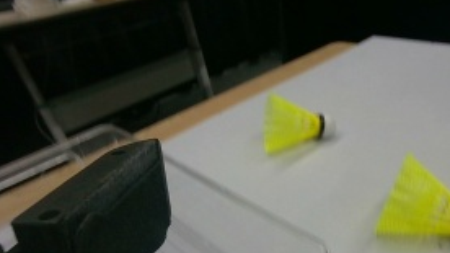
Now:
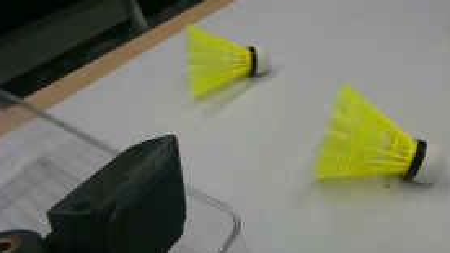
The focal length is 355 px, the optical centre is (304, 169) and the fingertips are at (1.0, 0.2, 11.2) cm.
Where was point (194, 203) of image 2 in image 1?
[283, 234]
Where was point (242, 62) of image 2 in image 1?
[311, 127]
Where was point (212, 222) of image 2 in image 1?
out of view
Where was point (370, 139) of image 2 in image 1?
[428, 202]
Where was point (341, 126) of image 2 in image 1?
[404, 188]
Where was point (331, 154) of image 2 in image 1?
[393, 212]
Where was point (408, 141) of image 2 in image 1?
out of view
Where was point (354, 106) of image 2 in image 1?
[415, 172]
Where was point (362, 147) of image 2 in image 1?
[421, 209]
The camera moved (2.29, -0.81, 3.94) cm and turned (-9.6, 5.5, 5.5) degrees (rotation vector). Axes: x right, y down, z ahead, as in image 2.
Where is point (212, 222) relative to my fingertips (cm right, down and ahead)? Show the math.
Match in image 1: out of view, so can't triangulate
Estimated depth ~ 14.3 cm
Right of the camera = (x - centre x) * depth / focal length = (212 - 304) * 14.3 / 355 = -3.7 cm
Down from the camera = (y - centre y) * depth / focal length = (222 - 169) * 14.3 / 355 = 2.1 cm
From the fingertips = (right, down, depth) - fingertips = (-3.7, 2.1, 14.3) - (1.0, 0.2, 11.2) = (-4.7, 1.9, 3.1) cm
If I closed now, would that point be between the fingertips? no
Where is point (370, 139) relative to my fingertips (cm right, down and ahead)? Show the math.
Match in image 1: (428, 202)
Lens distortion: small
Without the rotation = (428, 202) rotated by (9.6, -5.5, -5.5) degrees = (391, 132)
Disparity in x = 391 - 370 = 21 px
Pixels from centre = 391 - 304 = 87 px
Depth = (focal length * move right - pixels from centre * move ahead) / disparity = (355 * 2.29 - 87 * 3.94) / 21 = (812.95 - 342.78) / 21 = 470.17 / 21 = 22.4 cm
Right of the camera = (x - centre x) * depth / focal length = (370 - 304) * 22.4 / 355 = 4.2 cm
Down from the camera = (y - centre y) * depth / focal length = (139 - 169) * 22.4 / 355 = -1.9 cm
From the fingertips = (right, down, depth) - fingertips = (4.2, -1.9, 22.4) - (1.0, 0.2, 11.2) = (3.2, -2.1, 11.2) cm
If I closed now, would that point be between the fingertips? no
